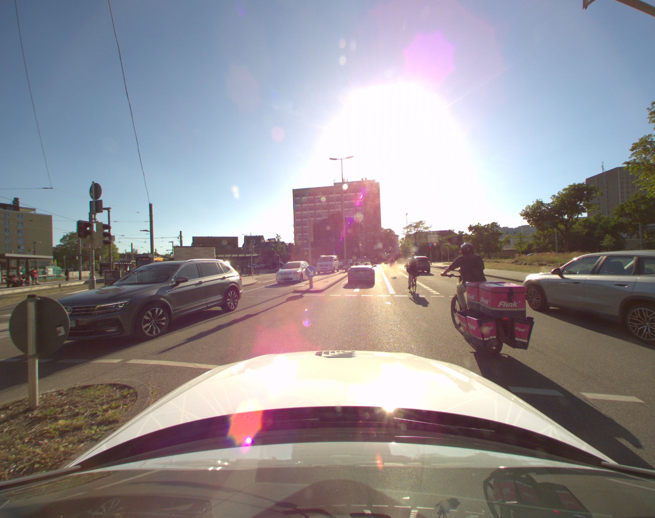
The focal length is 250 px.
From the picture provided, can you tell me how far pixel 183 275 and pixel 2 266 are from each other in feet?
94.9

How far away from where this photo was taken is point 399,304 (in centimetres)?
812

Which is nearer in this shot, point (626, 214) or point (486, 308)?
point (486, 308)

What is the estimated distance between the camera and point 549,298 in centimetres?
637

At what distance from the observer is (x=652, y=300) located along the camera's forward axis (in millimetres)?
4212

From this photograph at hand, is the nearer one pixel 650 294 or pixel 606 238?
pixel 650 294

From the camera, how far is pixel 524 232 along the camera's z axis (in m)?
75.7

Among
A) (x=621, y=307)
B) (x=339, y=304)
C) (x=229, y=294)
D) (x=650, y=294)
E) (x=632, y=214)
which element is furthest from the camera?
(x=632, y=214)

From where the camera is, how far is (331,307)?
308 inches

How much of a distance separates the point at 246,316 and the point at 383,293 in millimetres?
6072

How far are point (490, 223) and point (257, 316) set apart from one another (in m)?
89.9

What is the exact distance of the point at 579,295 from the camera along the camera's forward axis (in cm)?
550

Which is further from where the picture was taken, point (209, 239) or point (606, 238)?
point (606, 238)

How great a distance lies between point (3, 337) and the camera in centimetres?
603

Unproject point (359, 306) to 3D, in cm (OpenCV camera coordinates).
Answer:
(87, 154, 775)

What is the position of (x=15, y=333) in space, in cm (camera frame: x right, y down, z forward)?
(-819, 194, 634)

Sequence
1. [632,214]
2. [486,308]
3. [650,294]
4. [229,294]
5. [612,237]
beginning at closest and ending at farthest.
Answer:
[486,308] → [650,294] → [229,294] → [612,237] → [632,214]

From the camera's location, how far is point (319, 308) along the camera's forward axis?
7606mm

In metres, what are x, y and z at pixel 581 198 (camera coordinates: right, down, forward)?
(35.13, -8.18, 34.56)

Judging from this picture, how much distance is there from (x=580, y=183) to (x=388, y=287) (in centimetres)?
4132

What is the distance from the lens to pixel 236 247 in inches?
2167

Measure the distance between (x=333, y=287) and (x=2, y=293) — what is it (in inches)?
991

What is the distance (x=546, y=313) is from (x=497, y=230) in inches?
3250
